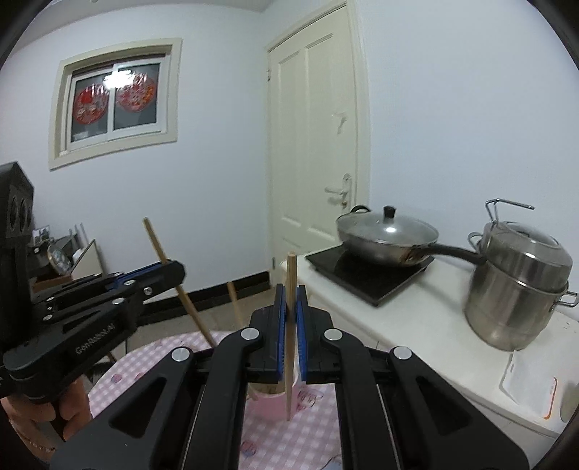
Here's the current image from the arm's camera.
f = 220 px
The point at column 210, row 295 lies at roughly 174.3 cm from the camera.
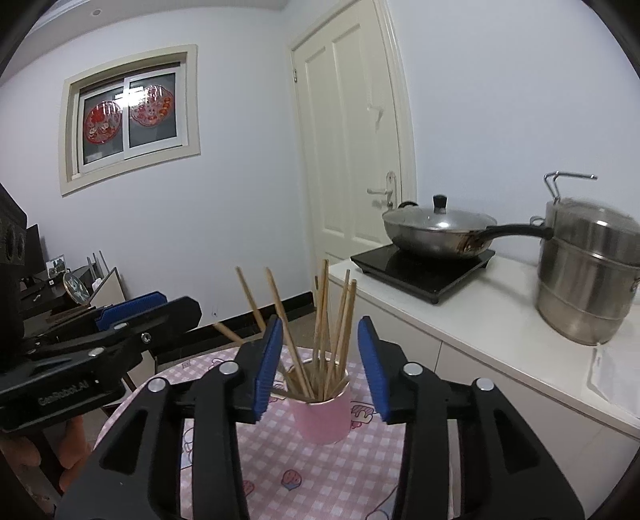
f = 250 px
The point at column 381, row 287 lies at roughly 56.5 cm from the camera.
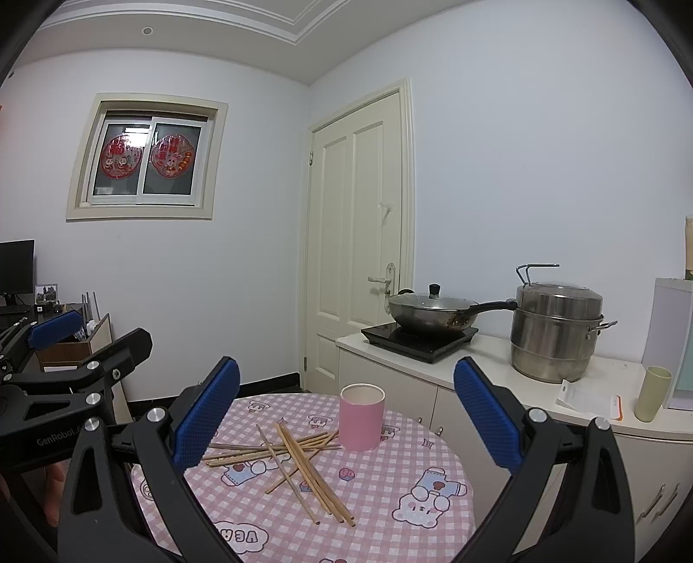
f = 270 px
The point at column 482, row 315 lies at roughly 96.6 cm from the camera.
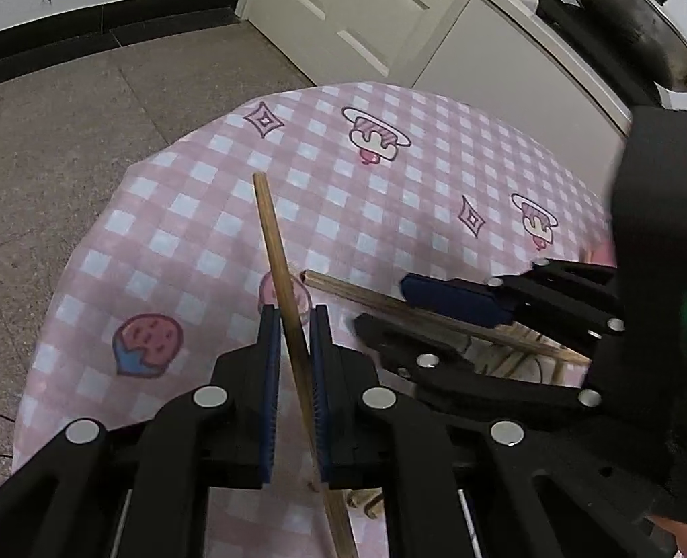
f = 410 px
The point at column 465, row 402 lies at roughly 13.3 cm from the camera.
